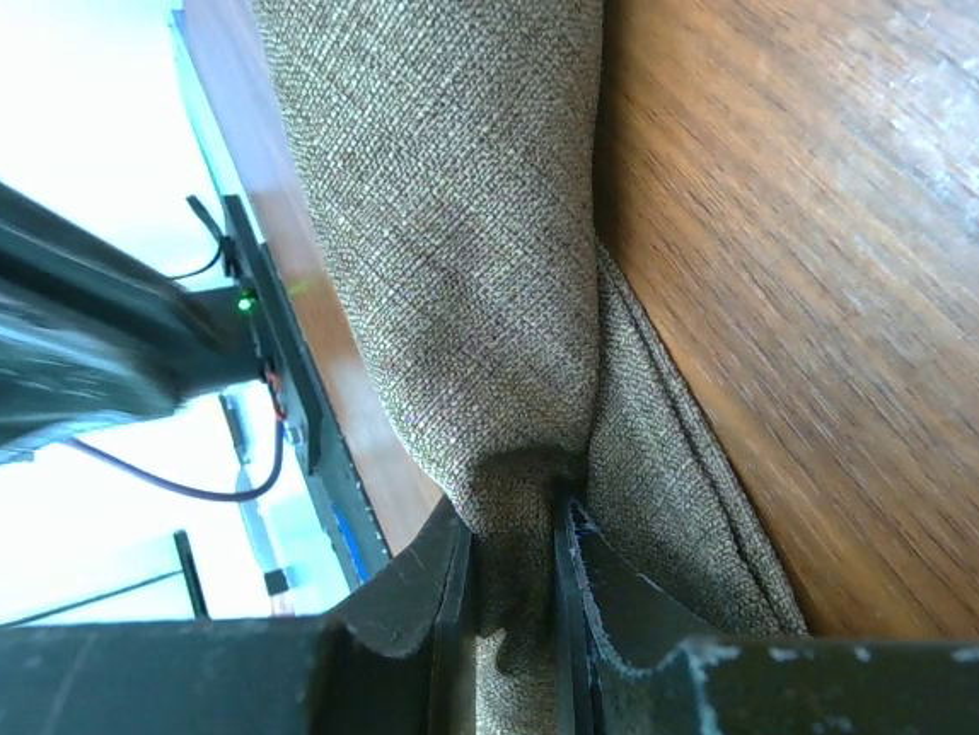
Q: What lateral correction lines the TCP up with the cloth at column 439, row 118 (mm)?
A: Roughly 11 mm left for the cloth at column 439, row 118.
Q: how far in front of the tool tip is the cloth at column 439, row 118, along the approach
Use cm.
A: The cloth at column 439, row 118: 1.2 cm.
